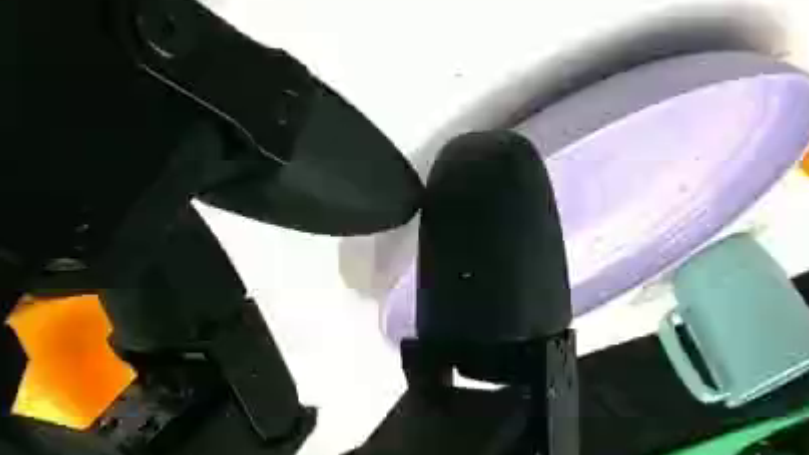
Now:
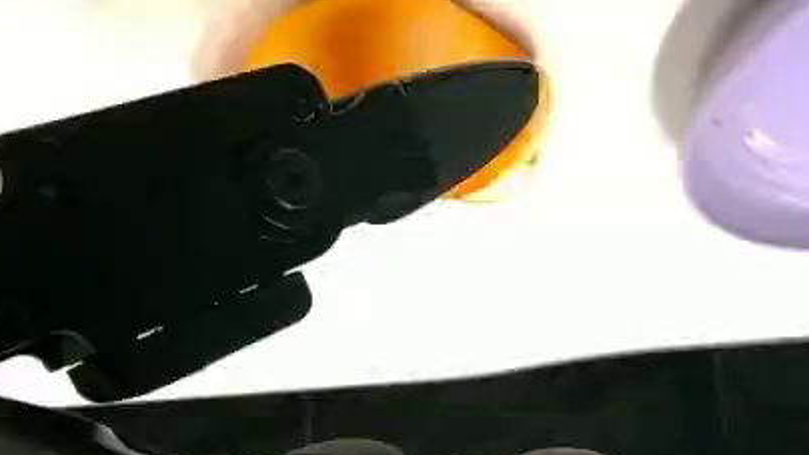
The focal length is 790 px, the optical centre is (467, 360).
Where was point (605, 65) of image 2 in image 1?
[300, 272]
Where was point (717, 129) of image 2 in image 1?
[405, 293]
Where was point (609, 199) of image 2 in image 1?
[329, 348]
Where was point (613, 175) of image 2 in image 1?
[328, 333]
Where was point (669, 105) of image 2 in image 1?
[360, 280]
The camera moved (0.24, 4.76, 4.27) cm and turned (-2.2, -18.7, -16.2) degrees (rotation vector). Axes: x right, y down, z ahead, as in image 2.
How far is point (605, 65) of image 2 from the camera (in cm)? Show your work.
Match in image 1: (300, 272)
Lens distortion: small
With the camera's turn undone = (300, 272) rotated by (2.2, 18.7, 16.2) degrees = (593, 236)
Shift in y = 236 - 65 = 171 px
Pixels from centre = 236 - 360 = -124 px
Depth = (focal length * move down - pixels from centre * move ahead) / shift = (790 * 4.76 - (-124) * 4.27) / 171 = (3760.4 - (-529.48)) / 171 = 4289.88 / 171 = 25.1 cm
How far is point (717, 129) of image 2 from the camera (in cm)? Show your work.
Match in image 1: (405, 293)
Lens distortion: small
With the camera's turn undone = (405, 293) rotated by (2.2, 18.7, 16.2) degrees = (691, 282)
Shift in y = 282 - 129 = 153 px
Pixels from centre = 282 - 360 = -78 px
Depth = (focal length * move down - pixels from centre * move ahead) / shift = (790 * 4.76 - (-78) * 4.27) / 153 = (3760.4 - (-333.06)) / 153 = 4093.46 / 153 = 26.8 cm
